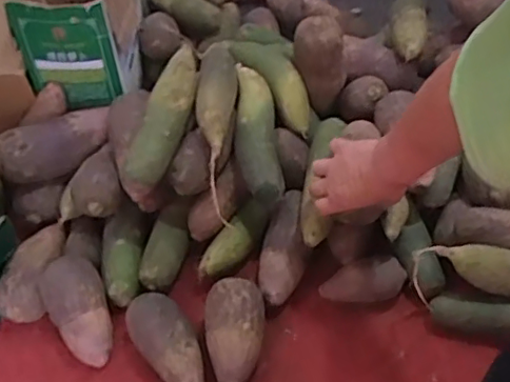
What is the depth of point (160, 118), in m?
0.77
